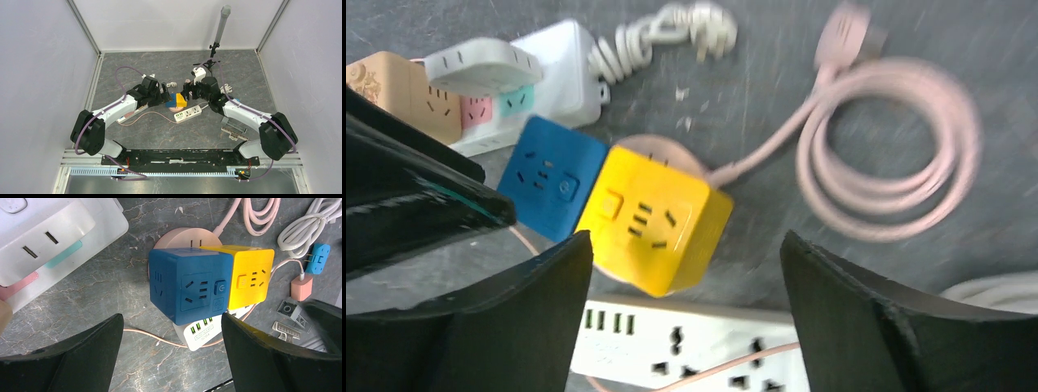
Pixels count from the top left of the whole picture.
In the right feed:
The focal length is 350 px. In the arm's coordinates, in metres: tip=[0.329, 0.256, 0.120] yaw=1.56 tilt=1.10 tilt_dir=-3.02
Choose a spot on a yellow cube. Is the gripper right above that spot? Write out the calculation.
Yellow cube: at (660, 224)
Going straight down, the gripper lands at: (700, 241)
Offset right in the picture ≈ -0.017 m
Offset up in the picture ≈ 0.007 m
Picture right, in the arm's axes = (cos(yaw), sin(yaw)) = (cos(1.56), sin(1.56)) = (0.011, 1.000)
Picture up, in the arm's axes = (-sin(yaw), cos(yaw)) = (-1.000, 0.011)
Move = offset right × picture right + offset up × picture up = -0.017 × (0.011, 1.000) + 0.007 × (-1.000, 0.011) = (-0.007, -0.017) m
New position = tip + move = (0.329, 0.256) + (-0.007, -0.017) = (0.322, 0.239) m
Length of the move = √((-0.007)² + (-0.017)²) = 0.018 m
Lined up (within 0.02 m)? 0.018 < 0.02, so yes
